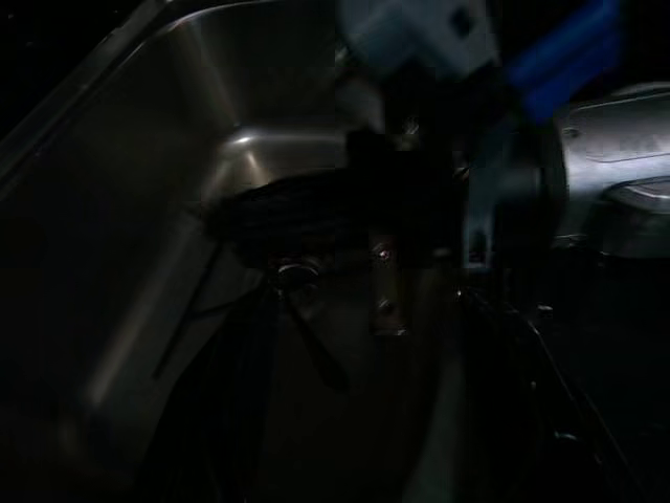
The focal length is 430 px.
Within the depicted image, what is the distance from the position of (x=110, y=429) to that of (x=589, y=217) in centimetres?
42.3

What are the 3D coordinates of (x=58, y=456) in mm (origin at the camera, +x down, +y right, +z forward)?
(172, -229, 349)

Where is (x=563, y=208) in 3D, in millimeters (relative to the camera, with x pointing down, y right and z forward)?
(-13, 78, 147)

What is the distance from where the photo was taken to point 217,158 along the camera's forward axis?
581mm

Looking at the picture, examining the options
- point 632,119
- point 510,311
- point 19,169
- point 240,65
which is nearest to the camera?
point 510,311

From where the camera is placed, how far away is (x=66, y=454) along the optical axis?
356 mm

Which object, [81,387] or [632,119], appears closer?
[632,119]

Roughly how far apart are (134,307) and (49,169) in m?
0.17

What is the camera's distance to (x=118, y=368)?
429 millimetres

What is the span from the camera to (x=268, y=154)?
59.5 cm

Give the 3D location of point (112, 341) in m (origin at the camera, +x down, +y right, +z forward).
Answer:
(0.097, -0.231, 0.437)

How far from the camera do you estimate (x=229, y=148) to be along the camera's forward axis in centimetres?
59.0

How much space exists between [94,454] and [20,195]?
0.753 feet

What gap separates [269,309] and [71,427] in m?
0.38

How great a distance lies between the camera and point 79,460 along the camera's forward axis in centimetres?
35.9

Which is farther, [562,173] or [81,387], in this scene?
[81,387]

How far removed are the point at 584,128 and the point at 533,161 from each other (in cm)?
1.9

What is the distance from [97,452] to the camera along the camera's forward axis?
0.37 m

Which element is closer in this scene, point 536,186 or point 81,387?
point 536,186

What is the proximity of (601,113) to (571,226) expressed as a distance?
0.129ft

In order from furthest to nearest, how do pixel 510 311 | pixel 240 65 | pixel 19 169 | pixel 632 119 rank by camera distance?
pixel 240 65 → pixel 19 169 → pixel 632 119 → pixel 510 311

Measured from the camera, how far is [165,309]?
473 millimetres

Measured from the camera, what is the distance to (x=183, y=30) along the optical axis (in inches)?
19.29
